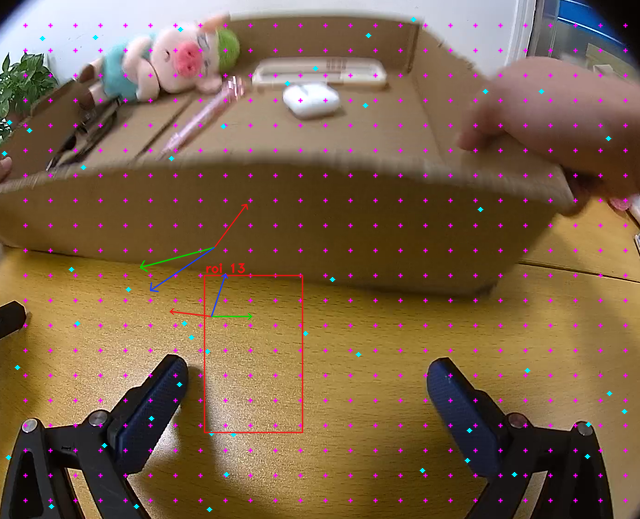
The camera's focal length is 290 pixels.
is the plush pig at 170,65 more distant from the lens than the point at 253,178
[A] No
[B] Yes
B
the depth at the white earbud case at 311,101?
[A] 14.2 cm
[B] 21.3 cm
B
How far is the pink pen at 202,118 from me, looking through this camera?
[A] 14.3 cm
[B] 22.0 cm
B
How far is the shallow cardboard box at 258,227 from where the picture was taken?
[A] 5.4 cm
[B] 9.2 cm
B
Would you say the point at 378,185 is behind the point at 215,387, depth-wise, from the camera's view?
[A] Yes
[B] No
B
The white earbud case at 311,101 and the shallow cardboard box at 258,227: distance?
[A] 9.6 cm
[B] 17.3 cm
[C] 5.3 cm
B
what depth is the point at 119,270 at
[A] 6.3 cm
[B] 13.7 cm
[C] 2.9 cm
B
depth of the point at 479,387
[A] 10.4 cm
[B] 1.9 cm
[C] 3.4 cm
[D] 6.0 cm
A
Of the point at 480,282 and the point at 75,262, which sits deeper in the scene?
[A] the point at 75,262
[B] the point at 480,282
A
